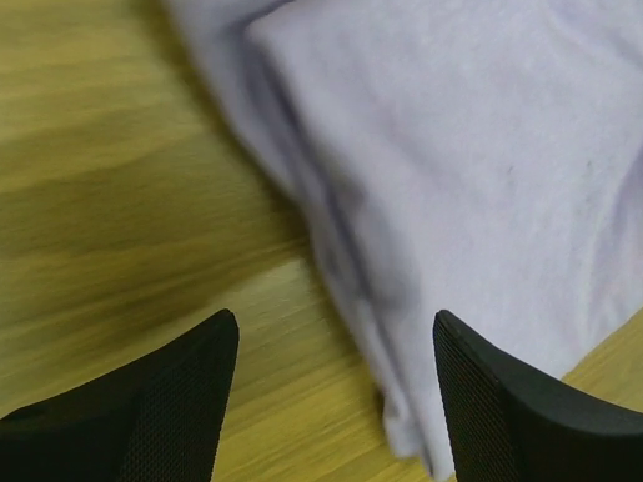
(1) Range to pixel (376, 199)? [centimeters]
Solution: Depth: 15.6 cm.
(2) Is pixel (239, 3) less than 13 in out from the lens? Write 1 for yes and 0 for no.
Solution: 1
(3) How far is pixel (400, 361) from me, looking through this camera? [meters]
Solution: Maybe 0.184 m.
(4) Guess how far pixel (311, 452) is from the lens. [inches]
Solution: About 8.0 in.
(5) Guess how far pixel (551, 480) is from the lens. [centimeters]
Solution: It's roughly 5.7 cm from the lens.
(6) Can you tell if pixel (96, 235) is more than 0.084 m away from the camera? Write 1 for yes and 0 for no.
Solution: 1
